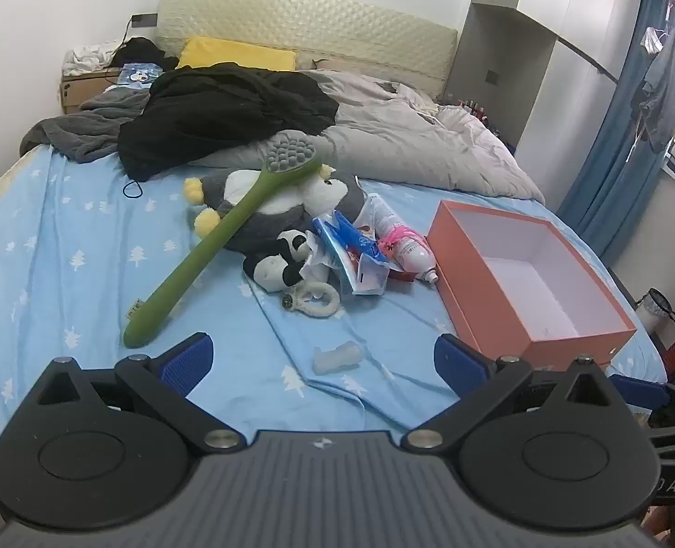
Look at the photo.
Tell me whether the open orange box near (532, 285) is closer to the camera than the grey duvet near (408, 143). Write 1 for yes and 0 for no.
1
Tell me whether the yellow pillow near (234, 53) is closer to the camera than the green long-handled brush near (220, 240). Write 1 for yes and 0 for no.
0
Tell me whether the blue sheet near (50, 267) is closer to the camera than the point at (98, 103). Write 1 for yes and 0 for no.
1
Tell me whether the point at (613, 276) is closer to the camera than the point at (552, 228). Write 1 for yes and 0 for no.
0
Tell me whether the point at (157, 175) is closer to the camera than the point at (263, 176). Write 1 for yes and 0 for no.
0
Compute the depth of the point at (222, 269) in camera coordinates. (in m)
Approx. 0.514 meters
